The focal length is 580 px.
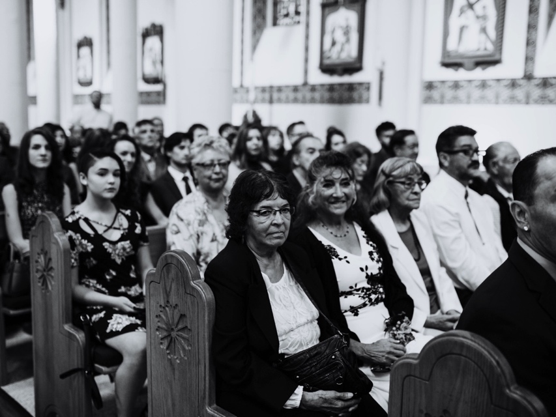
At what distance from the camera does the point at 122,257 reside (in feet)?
10.7

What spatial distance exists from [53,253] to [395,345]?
70.2 inches

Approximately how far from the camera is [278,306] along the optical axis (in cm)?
231

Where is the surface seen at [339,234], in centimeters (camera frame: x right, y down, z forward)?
(32, 14, 306)

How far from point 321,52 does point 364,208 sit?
29.9 feet

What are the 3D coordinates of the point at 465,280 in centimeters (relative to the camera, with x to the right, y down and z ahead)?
(117, 45, 363)

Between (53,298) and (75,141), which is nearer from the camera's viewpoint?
(53,298)

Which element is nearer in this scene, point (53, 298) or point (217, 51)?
point (53, 298)

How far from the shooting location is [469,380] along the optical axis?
1401 millimetres

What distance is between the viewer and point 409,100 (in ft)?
32.1

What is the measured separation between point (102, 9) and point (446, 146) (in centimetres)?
1555

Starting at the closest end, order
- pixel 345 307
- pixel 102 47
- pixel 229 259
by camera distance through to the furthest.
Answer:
pixel 229 259, pixel 345 307, pixel 102 47

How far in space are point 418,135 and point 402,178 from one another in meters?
6.84

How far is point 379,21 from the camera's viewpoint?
34.4ft

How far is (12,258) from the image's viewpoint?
12.3 ft

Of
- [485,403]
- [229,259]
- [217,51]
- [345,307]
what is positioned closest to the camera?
[485,403]

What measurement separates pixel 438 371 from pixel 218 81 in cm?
485

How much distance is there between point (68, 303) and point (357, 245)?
5.00ft

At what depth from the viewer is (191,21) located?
5.70m

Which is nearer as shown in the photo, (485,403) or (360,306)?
(485,403)

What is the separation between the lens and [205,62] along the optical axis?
19.0 ft

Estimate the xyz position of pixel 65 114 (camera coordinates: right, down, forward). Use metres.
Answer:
(-7.18, -3.18, 19.59)

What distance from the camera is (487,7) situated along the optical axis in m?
8.84
